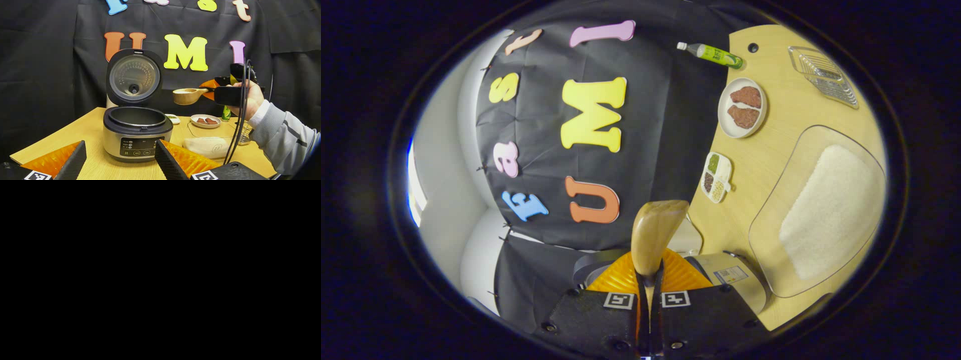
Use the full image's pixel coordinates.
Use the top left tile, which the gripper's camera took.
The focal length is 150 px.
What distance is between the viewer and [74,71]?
892 millimetres

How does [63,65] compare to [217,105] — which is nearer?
[63,65]

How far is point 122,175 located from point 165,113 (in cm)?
74.7

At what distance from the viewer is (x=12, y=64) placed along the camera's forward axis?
0.45m

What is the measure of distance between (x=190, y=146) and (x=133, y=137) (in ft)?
0.78

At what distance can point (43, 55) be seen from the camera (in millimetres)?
639

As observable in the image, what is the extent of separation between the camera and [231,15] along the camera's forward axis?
0.99m

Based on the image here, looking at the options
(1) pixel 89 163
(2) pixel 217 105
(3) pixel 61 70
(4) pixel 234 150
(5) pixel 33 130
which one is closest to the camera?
(1) pixel 89 163

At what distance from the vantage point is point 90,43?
89.2cm

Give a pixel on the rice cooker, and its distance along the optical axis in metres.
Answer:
[136,133], 0.342 metres

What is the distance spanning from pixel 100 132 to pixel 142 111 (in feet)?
0.71

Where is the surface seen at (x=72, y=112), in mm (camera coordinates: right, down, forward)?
(-636, 207, 913)

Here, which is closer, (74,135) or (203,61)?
(74,135)

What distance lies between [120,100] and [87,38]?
0.70 m

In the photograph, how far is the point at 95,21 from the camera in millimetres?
885

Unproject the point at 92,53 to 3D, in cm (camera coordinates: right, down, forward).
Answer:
(-47.5, -29.8, 90.6)

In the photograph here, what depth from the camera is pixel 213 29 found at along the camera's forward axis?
3.342 ft

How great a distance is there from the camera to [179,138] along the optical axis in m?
0.61
